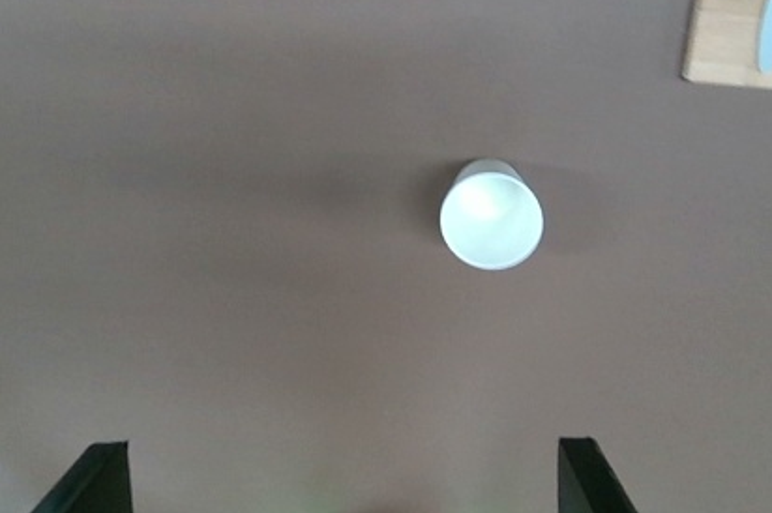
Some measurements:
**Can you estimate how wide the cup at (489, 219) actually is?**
78 mm.

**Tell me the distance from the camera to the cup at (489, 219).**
546 mm.

